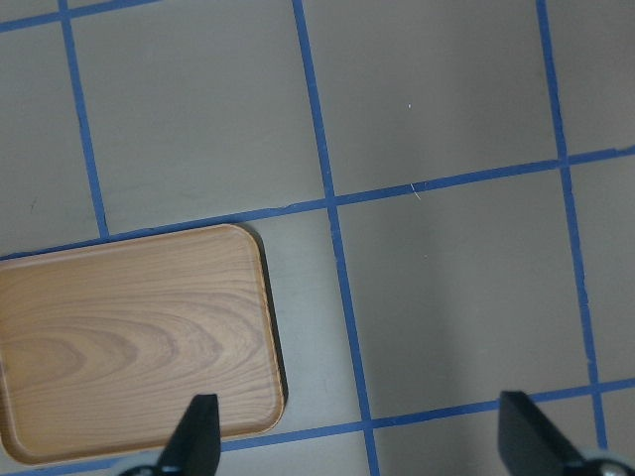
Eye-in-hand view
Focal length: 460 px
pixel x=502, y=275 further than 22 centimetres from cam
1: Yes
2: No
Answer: 1: Yes
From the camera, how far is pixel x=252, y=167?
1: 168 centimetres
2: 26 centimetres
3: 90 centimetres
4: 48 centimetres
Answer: 4: 48 centimetres
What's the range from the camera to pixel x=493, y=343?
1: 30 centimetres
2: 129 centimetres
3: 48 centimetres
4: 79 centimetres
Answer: 3: 48 centimetres
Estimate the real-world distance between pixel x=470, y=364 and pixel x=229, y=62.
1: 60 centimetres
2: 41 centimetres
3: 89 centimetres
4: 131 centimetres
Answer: 2: 41 centimetres
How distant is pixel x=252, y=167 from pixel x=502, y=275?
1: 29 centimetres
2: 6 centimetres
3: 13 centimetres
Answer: 1: 29 centimetres
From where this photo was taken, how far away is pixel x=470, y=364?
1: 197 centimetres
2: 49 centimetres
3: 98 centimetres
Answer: 2: 49 centimetres
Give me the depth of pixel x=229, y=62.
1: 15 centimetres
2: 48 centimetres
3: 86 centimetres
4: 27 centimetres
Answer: 2: 48 centimetres
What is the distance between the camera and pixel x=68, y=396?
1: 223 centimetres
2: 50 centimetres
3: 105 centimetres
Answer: 2: 50 centimetres
